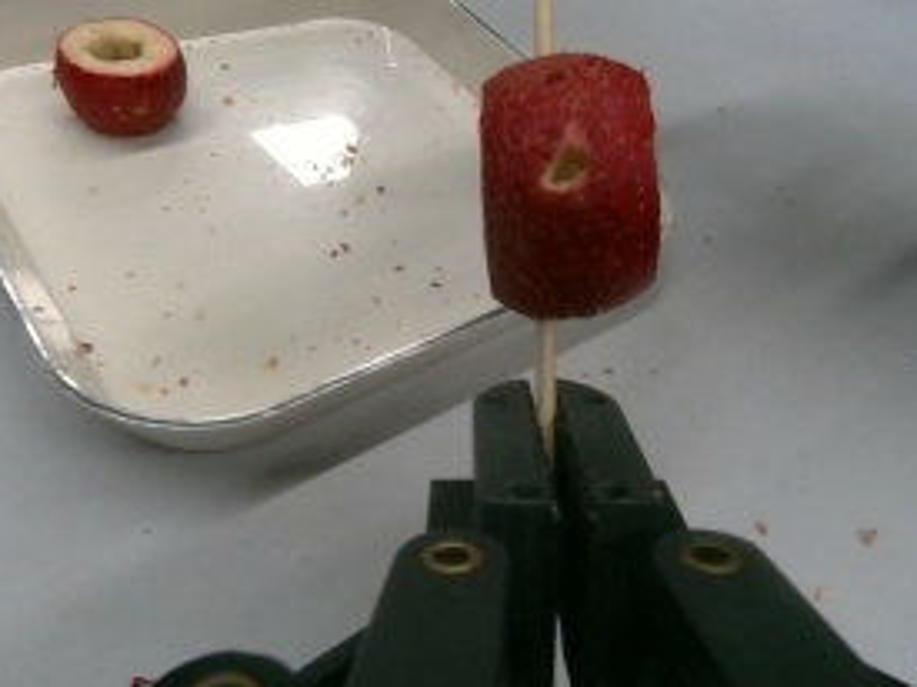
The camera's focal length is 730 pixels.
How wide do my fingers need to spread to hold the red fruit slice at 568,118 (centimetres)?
That'd be about 1.9 cm.
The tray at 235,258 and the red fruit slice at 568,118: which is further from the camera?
The tray is the more distant one.
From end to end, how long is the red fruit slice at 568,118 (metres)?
Maybe 0.028 m.
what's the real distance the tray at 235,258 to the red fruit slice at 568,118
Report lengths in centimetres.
I'd say 10.9 cm.
